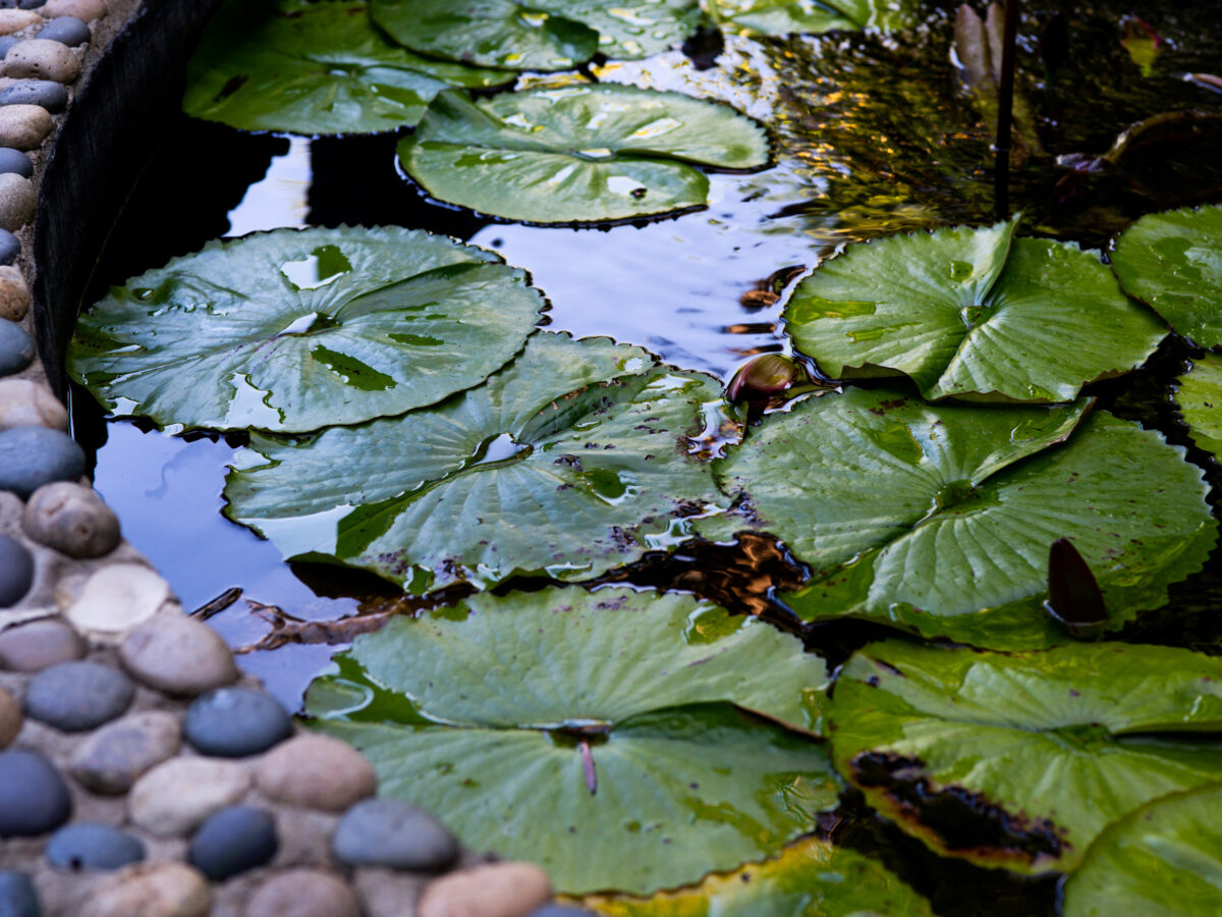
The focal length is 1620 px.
Query: Give me the range from the camera to the pebble @ (393, 838). (in mm) Tell me briefly.
Result: It's roughly 713 millimeters from the lens.
Query: What would the pebble @ (393, 838) measure tip to tip in mm? Tell me briefly.
Result: It measures roughly 55 millimeters.
Query: Which would be longer on a tape measure, the tan pebble @ (317, 772) or the water lily leaf @ (592, 733)? Tell me briefly.
Result: That would be the water lily leaf.
Query: Is the water lily leaf @ (592, 733) nearer the camera than the tan pebble @ (317, 772), or is it the reverse? Tell me briefly.
Result: Closer: the tan pebble
